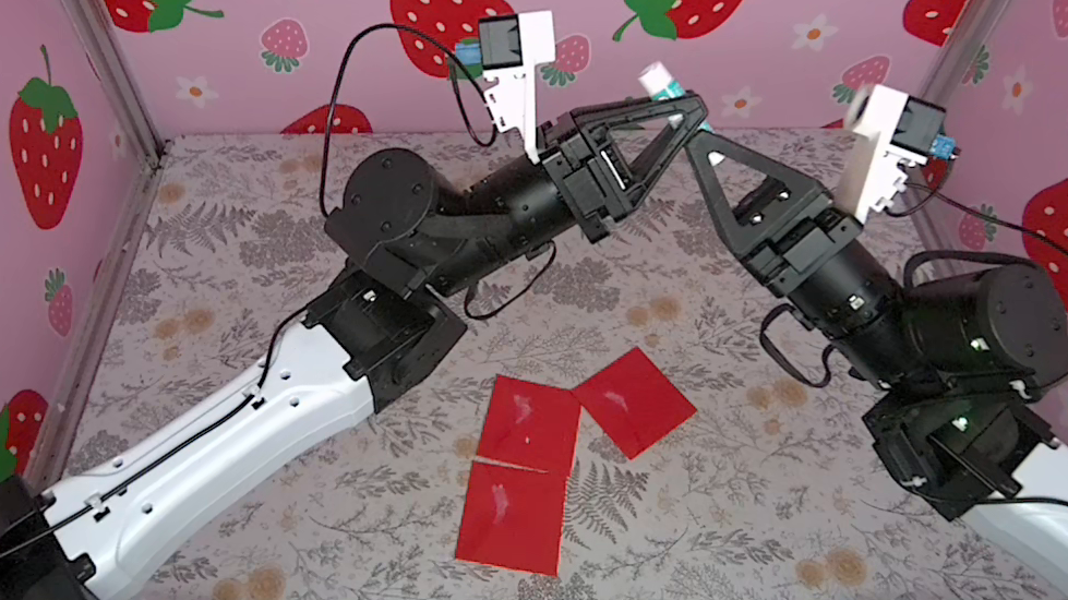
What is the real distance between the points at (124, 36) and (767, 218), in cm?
95.6
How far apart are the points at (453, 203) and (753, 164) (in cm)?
18.8
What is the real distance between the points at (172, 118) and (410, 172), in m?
0.918
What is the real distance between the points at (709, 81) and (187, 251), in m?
0.795
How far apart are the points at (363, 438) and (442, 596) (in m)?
0.198
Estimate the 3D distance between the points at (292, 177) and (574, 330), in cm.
48.4
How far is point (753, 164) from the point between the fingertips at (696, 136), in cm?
4.0
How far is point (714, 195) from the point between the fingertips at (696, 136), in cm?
4.1
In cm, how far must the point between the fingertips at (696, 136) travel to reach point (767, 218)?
6.8
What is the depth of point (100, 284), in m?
1.129
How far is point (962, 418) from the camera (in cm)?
46.4
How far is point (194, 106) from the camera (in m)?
1.218
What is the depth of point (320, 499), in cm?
89.1
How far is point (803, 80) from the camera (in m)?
1.182
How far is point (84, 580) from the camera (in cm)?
40.1
